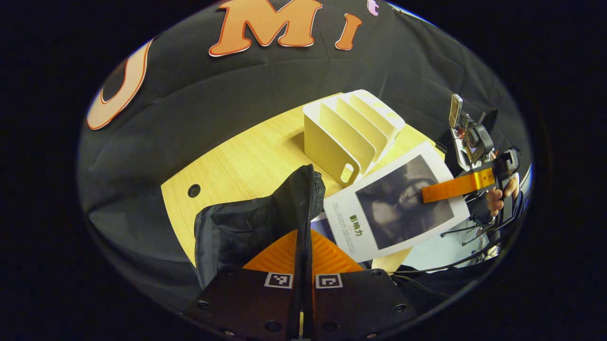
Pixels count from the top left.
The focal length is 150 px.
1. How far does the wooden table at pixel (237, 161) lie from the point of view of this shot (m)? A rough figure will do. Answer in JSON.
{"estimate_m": 0.50}
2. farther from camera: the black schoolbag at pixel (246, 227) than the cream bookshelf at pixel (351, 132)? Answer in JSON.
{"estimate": false}
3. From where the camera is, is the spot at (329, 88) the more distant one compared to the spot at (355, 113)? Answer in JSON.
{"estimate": true}
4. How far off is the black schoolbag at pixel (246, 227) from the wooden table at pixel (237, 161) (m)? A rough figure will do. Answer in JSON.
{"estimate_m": 0.28}
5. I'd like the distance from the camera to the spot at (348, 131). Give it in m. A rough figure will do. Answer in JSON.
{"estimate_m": 0.40}
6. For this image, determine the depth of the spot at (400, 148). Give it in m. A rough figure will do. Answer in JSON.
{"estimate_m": 0.57}
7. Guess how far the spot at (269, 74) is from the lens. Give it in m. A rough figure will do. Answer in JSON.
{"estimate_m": 0.41}
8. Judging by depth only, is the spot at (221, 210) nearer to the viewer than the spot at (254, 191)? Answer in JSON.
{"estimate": true}
